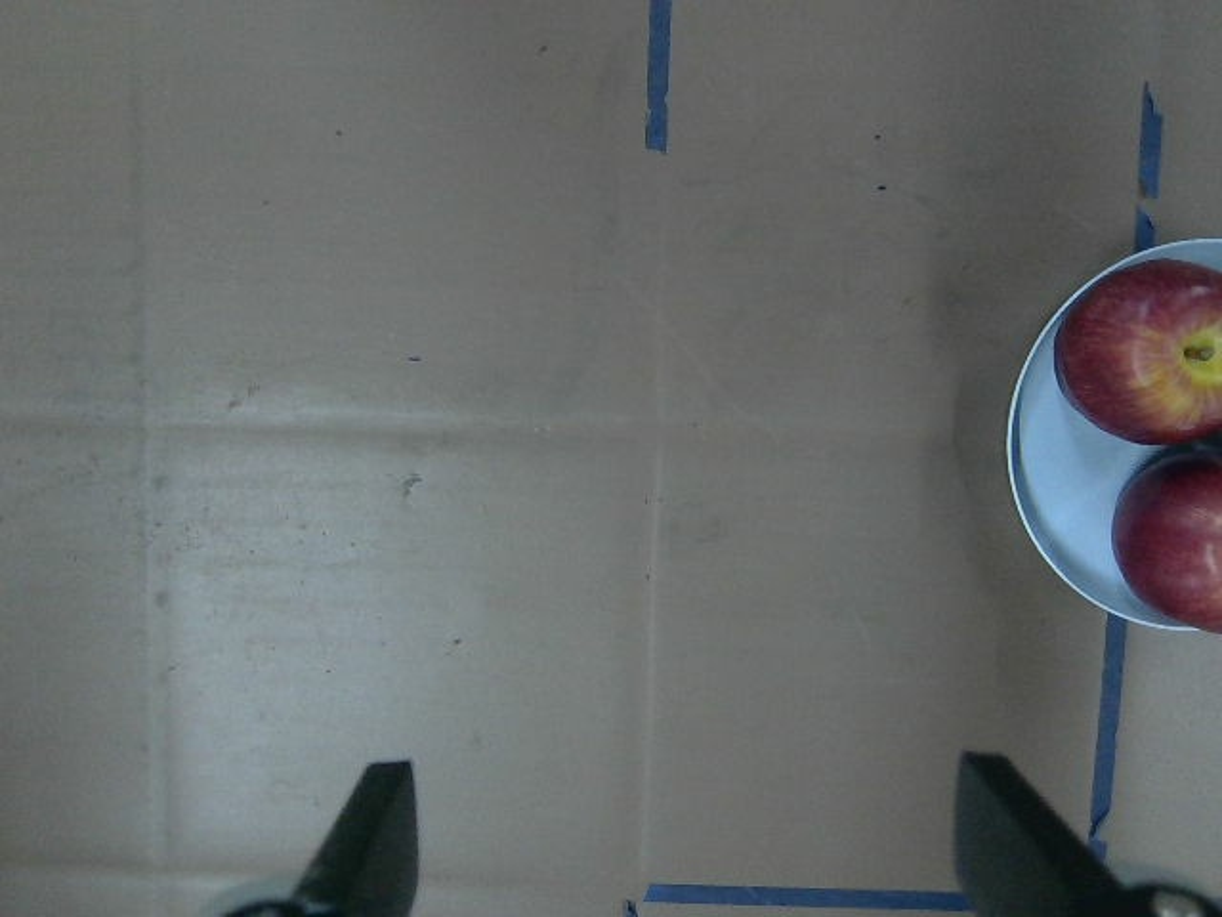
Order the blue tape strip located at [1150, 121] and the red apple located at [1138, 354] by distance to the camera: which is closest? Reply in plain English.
Of the two, the blue tape strip located at [1150, 121] and the red apple located at [1138, 354], the one nearest the camera is the red apple.

